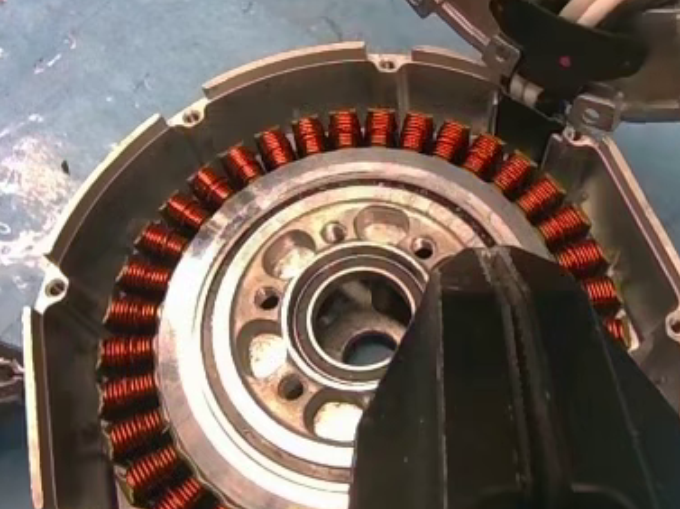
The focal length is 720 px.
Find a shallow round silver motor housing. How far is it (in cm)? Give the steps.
Pixel: (195, 407)
Opposite edges: (31, 469), (625, 165)
Apparent span = √((625 - 31)² + (469 - 165)²) = 667 px
Physical span ≈ 9.8 cm
Distance = focal length · physical span / apparent span = 720 · 9.8 / 667 = 10.6 cm
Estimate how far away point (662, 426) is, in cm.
6.4
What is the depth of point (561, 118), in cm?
11.9
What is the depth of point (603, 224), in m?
0.118
